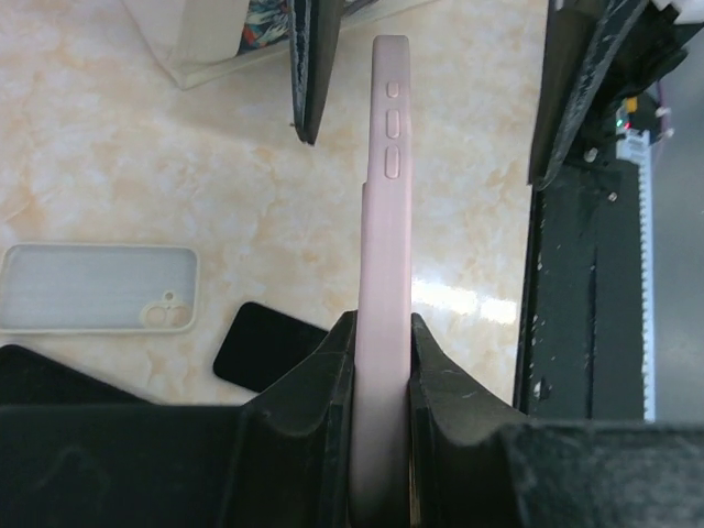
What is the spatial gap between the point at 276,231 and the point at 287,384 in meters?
0.361

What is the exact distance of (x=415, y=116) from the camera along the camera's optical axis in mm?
507

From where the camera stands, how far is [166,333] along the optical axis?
0.399 m

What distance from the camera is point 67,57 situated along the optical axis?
1.542ft

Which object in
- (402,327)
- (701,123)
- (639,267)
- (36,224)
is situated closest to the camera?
(402,327)

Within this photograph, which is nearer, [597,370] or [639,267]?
[597,370]

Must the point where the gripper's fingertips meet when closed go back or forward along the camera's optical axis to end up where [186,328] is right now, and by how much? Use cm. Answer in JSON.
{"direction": "forward", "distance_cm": 24.5}

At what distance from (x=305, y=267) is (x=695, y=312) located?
0.405 m

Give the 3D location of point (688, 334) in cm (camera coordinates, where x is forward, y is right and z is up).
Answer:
(46.2, 34.3, -7.2)

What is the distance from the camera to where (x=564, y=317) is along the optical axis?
45.2 cm

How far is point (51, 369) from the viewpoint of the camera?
14.77 inches

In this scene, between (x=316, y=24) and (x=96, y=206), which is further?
(x=96, y=206)

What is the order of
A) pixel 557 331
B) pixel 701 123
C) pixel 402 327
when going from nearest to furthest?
pixel 402 327 → pixel 557 331 → pixel 701 123

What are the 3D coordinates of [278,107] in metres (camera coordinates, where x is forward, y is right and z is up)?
(0.486, -0.073, 0.159)

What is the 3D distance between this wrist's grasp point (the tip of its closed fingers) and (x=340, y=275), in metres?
0.289

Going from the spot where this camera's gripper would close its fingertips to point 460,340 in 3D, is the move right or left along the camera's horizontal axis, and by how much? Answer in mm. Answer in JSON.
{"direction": "right", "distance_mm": 92}

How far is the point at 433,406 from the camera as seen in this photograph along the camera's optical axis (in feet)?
0.253

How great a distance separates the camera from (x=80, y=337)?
1.277 ft

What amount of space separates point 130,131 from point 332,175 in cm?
19.2

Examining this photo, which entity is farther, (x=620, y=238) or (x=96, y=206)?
(x=620, y=238)

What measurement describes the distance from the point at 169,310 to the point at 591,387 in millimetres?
385

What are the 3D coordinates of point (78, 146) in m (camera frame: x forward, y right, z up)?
(0.442, -0.247, 0.106)

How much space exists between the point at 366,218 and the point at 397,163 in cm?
1.9

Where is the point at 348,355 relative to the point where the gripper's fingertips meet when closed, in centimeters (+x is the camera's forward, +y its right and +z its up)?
(-4.3, -1.0, -0.1)

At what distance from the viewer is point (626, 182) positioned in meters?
0.511

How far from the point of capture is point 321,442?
0.061 metres

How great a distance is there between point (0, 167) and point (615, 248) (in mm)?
588
